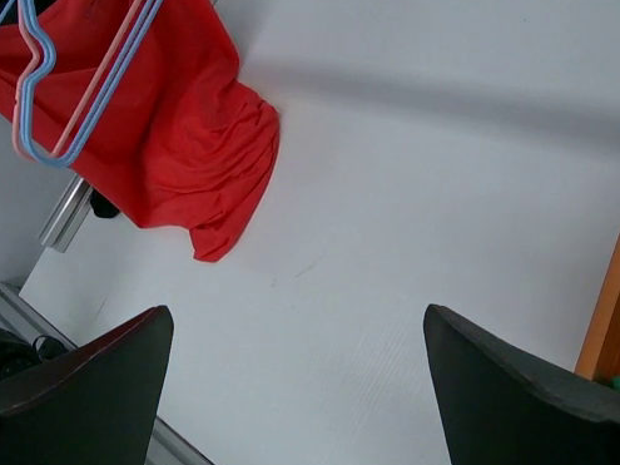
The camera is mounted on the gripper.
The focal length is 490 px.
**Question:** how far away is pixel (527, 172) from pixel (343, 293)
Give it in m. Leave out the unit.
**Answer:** 0.220

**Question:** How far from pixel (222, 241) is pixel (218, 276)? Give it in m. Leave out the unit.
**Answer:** 0.045

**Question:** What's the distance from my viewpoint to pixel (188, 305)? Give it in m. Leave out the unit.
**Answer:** 0.618

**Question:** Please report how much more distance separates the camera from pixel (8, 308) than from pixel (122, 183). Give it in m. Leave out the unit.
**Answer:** 0.119

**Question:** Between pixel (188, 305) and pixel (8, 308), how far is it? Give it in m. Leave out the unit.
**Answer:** 0.397

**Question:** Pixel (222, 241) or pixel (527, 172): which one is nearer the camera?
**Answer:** pixel (527, 172)

